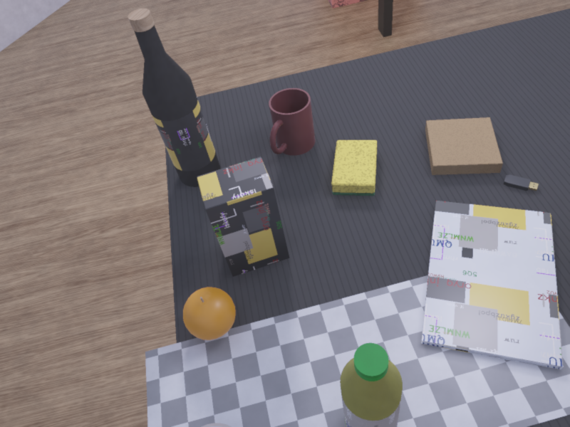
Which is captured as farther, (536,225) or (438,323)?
(536,225)

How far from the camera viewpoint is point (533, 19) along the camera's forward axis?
40.57 inches

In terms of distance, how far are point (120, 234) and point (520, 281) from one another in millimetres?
1699

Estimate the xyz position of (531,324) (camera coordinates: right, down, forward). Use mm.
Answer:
(307, 139, 602)

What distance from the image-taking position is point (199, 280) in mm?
723

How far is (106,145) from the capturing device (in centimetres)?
240.2

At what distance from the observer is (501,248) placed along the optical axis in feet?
2.217

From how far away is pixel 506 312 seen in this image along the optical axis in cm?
61.6

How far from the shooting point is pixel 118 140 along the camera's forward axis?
2.414 meters

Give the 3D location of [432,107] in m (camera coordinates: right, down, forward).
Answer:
(0.273, -0.196, 0.897)

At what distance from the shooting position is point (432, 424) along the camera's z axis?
1.816 feet

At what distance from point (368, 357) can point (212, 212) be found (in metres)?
0.278

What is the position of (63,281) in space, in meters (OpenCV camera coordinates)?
(-0.871, 0.268, 1.901)

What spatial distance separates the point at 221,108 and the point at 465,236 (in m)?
0.542

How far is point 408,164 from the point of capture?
81.4 centimetres

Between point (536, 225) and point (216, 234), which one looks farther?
point (536, 225)

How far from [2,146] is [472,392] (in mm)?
2633

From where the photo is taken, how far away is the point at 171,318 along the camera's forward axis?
5.675ft

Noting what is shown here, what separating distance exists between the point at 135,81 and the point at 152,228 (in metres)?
1.119

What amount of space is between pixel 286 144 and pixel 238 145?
105 mm
